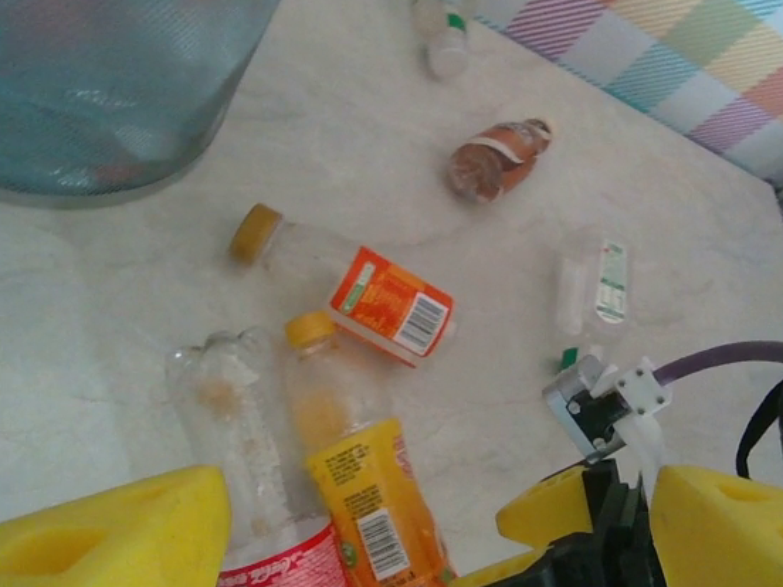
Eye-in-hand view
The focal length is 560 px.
- Which of the brown bottle @ (490, 165) or the yellow-capped orange-juice bottle @ (348, 427) could the wrist camera touch with a shorter straight move?
= the yellow-capped orange-juice bottle
- Is it true or false that the brown bottle @ (490, 165) lies on the side of the yellow-capped orange-juice bottle @ (348, 427) opposite the right?
= false
- After a quarter turn clockwise of the image, which of the brown bottle @ (490, 165) or the yellow-capped orange-juice bottle @ (348, 427) lies closer to the left edge?
= the yellow-capped orange-juice bottle
- Which of the brown bottle @ (490, 165) or the yellow-capped orange-juice bottle @ (348, 427) does not have the other one to its right, from the camera's view?
= the brown bottle
